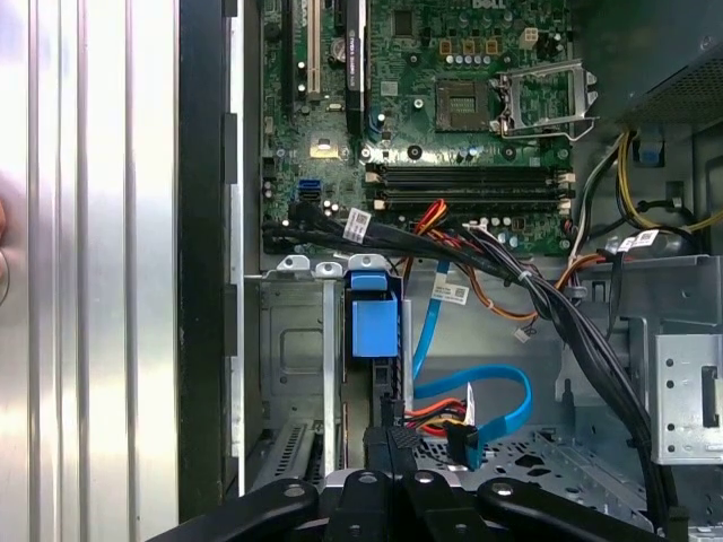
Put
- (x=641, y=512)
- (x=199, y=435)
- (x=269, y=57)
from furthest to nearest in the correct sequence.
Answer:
(x=269, y=57)
(x=641, y=512)
(x=199, y=435)

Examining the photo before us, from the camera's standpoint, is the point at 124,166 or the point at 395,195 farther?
the point at 124,166

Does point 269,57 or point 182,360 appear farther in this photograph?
point 269,57

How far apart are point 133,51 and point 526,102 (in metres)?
0.33

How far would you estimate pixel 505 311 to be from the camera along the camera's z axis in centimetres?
35.1

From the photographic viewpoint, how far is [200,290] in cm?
19.2

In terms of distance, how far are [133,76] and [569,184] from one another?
36.6 cm

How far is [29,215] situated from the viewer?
367mm

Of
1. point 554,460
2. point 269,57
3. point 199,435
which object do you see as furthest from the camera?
point 269,57

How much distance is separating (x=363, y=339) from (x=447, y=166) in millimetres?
192

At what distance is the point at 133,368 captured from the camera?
1.201 ft

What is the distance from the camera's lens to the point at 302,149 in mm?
353

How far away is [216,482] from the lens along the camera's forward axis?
0.626ft

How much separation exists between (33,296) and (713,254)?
545mm

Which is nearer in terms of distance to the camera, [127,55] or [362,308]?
[362,308]

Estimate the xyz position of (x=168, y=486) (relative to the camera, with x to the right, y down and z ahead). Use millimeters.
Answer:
(-156, 173, 365)

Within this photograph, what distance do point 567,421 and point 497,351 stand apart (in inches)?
3.22

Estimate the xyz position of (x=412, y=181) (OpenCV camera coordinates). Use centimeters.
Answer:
(4.1, -7.3, 34.4)

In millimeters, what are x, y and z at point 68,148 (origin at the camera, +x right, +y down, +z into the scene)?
(-240, -106, 367)

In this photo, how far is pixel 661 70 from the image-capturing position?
0.26 m

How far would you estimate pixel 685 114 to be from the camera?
311 mm

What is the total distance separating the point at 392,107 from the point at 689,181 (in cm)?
25.3

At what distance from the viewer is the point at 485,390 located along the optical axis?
368 millimetres
